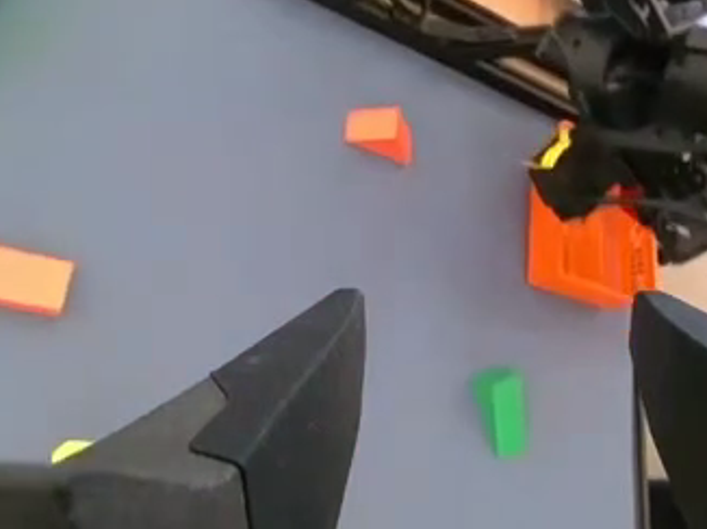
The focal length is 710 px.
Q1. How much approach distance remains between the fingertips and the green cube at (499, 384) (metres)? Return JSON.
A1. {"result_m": 0.357}

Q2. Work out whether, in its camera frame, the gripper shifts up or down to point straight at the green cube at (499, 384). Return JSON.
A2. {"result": "down"}

